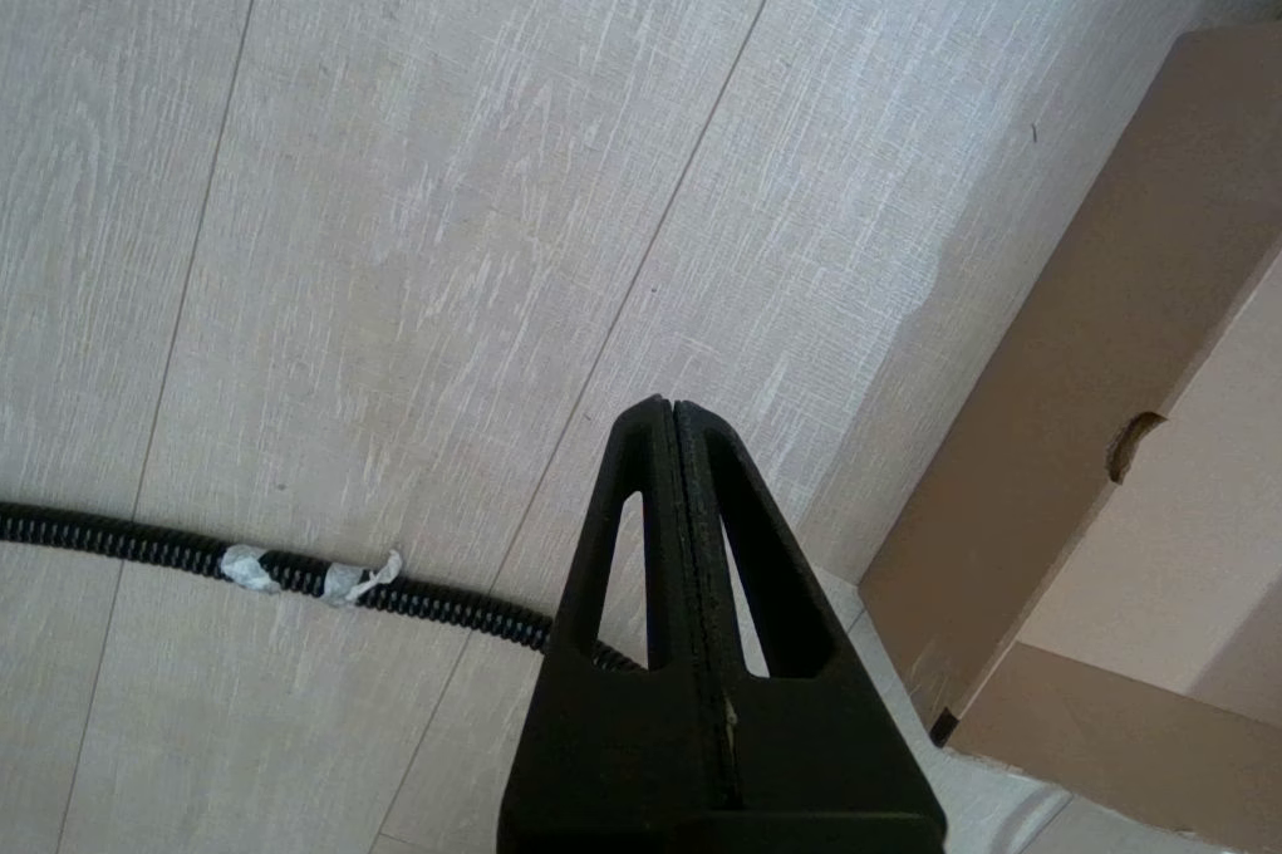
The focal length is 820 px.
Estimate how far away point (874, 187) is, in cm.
38.8
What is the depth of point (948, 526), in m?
0.397
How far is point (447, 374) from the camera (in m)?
0.434
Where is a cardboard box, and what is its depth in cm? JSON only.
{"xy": [1133, 582], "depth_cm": 44.1}
